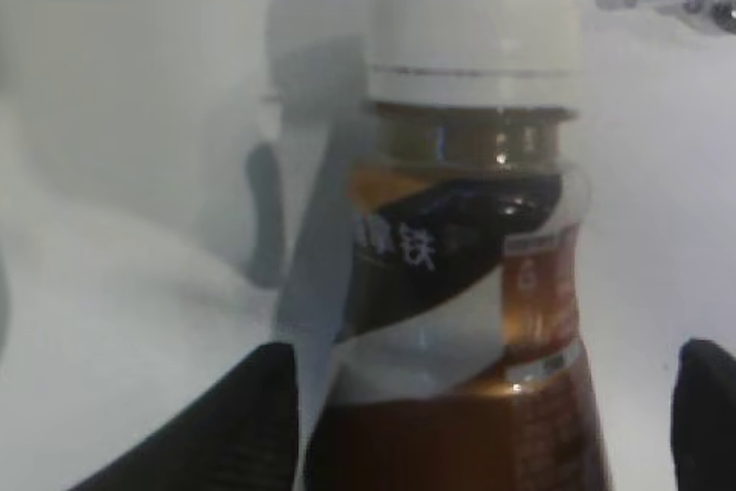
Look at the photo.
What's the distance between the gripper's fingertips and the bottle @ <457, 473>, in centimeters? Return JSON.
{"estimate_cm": 1.8}
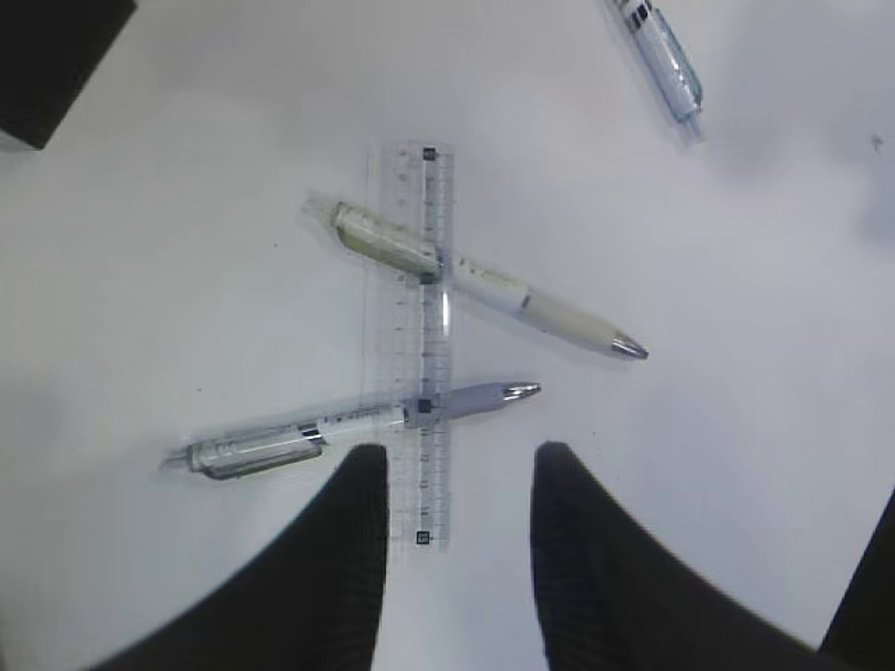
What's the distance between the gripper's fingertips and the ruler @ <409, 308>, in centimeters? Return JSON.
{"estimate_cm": 16.1}
